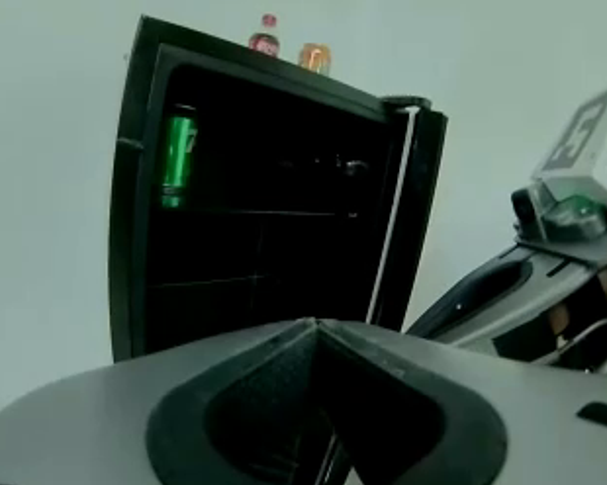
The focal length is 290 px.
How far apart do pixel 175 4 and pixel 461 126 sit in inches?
27.19

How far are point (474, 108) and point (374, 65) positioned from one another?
30.9 centimetres

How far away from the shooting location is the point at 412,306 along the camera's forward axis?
79.7 cm

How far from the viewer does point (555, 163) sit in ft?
0.475

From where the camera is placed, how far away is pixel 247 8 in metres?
0.489

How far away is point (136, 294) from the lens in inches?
9.98

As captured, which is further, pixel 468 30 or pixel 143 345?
pixel 468 30

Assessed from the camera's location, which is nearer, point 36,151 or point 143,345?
point 143,345

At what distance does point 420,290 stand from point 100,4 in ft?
3.092

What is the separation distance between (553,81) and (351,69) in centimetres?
52.7

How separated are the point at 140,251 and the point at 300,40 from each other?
0.627 metres

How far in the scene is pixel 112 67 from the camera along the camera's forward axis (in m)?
0.388

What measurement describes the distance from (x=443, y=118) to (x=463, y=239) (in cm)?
42.8

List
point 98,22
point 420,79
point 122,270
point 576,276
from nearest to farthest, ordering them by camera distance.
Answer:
1. point 576,276
2. point 122,270
3. point 98,22
4. point 420,79

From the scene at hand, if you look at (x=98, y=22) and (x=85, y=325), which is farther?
(x=85, y=325)

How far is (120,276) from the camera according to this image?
241mm

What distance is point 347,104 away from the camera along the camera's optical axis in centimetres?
32.1

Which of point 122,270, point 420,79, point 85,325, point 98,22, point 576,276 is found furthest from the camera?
point 420,79

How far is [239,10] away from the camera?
0.481 m

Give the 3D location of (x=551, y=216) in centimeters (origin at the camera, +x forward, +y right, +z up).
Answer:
(13.8, 14.0, 0.9)

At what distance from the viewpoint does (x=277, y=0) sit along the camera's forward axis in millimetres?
521

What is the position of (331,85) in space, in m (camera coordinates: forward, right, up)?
(0.299, 0.032, 0.176)

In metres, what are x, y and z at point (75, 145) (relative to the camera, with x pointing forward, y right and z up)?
(0.404, -0.383, 0.145)
